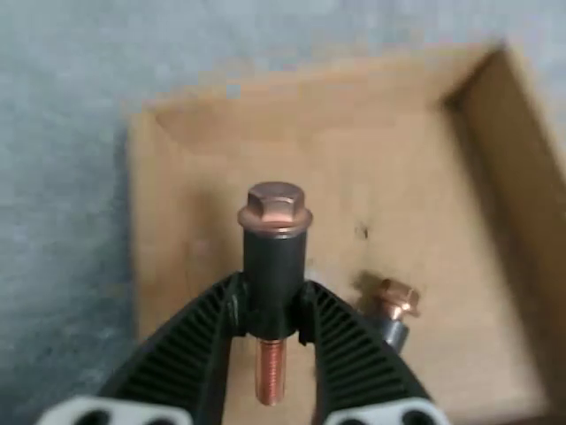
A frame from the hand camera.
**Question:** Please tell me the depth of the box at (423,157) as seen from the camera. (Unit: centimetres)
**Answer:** 19.8 cm.

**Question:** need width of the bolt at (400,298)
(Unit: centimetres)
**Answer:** 1.6 cm.

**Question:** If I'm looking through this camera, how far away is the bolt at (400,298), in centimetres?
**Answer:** 15.9 cm.

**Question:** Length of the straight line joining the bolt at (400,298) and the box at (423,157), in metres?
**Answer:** 0.076 m.

